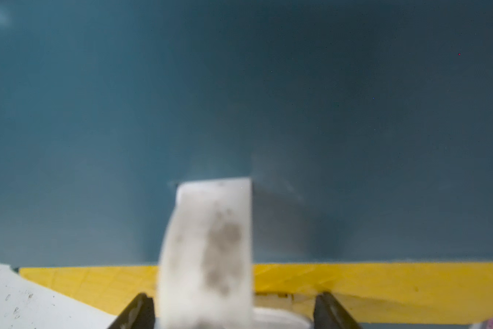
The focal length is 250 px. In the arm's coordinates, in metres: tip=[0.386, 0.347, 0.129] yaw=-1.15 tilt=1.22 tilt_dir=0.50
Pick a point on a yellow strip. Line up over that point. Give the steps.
Yellow strip: at (385, 292)
Where the gripper would land: (230, 306)
Error right in the image ≈ 0.055 m
Error up in the image ≈ 0.001 m
Image right, in the arm's axes = (cos(yaw), sin(yaw)) = (cos(-1.15), sin(-1.15)) = (0.408, -0.913)
Image up, in the arm's axes = (-sin(yaw), cos(yaw)) = (0.913, 0.408)
Move = error right · image right + error up · image up = 0.055 · (0.408, -0.913) + 0.001 · (0.913, 0.408) = (0.023, -0.050) m
Target = tip + move = (0.386, 0.347) + (0.023, -0.050) = (0.409, 0.297) m
Distance to move = √(0.023² + (-0.050)²) = 0.055 m
Lined up before moving (within 0.02 m)? 0.055 ≥ 0.02, so no
